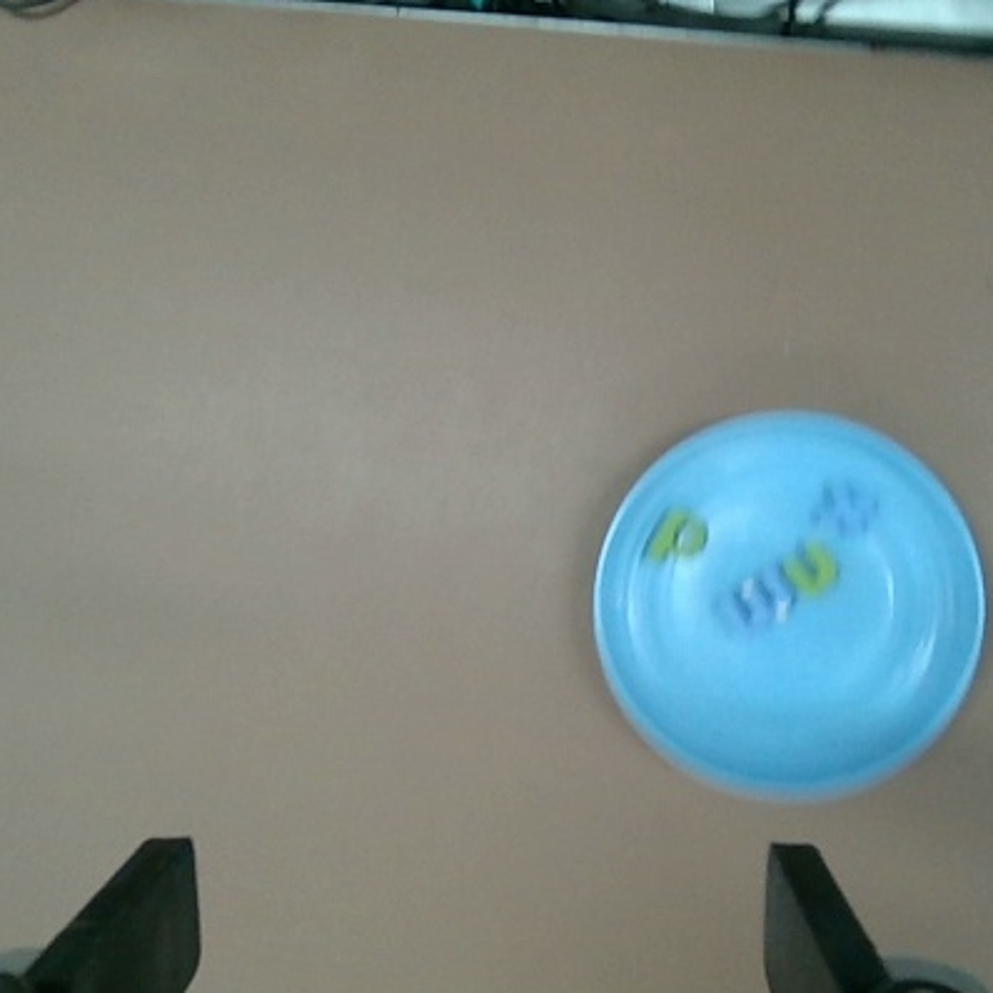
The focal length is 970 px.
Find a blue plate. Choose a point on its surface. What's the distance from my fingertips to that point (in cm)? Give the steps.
Where the fingertips would meet: at (481, 897), depth ≈ 16.4 cm
Blue plate: at (792, 572), depth ≈ 52.5 cm
Forward = object depth − fingertip depth = 52.5 − 16.4 = 36.1 cm
Right of the fingertips ≈ 14.6 cm
Down from the fingertips ≈ -4.0 cm
Straight-line distance = √(forward² + right² + down²) = √(36.1² + 14.6² + (-4.0)²) = 39.1 cm
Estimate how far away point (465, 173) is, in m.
0.560
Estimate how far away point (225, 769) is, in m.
0.587
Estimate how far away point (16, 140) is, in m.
0.606
